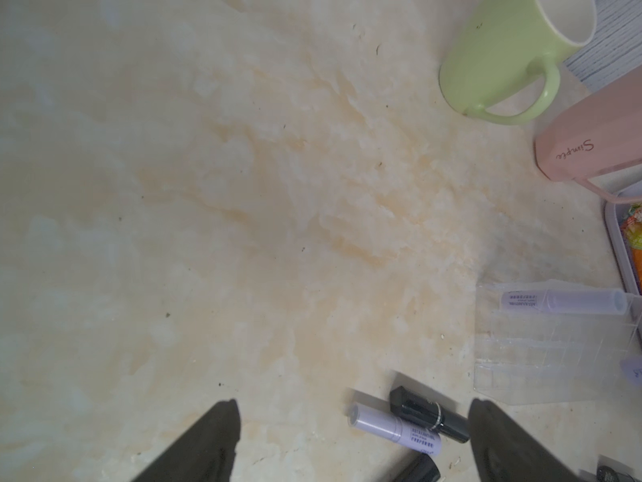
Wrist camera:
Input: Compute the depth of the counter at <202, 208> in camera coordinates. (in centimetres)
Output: 19 cm
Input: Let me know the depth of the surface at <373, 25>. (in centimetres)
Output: 26 cm
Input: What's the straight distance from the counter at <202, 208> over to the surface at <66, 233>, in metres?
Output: 0.07 m
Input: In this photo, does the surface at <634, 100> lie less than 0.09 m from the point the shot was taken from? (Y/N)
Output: N
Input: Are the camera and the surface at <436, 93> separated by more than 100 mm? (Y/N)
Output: Y
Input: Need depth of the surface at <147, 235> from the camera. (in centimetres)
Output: 18 cm
